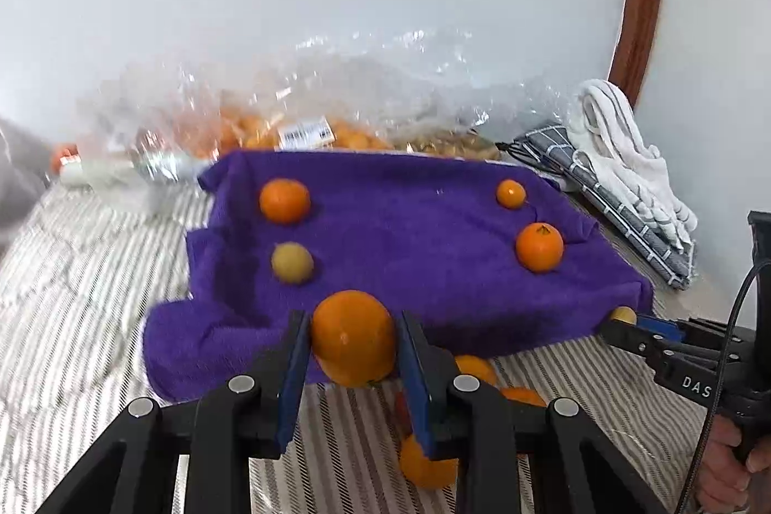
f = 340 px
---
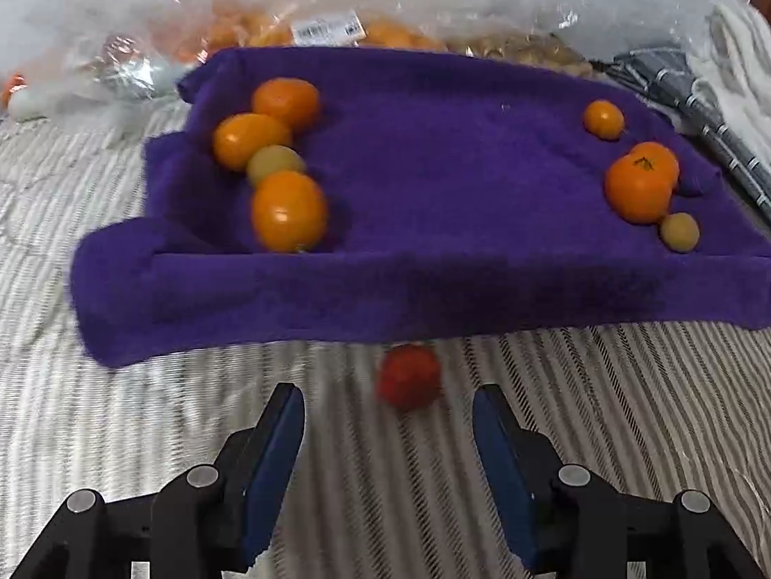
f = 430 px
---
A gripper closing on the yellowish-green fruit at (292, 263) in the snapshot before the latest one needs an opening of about 2.7 centimeters.
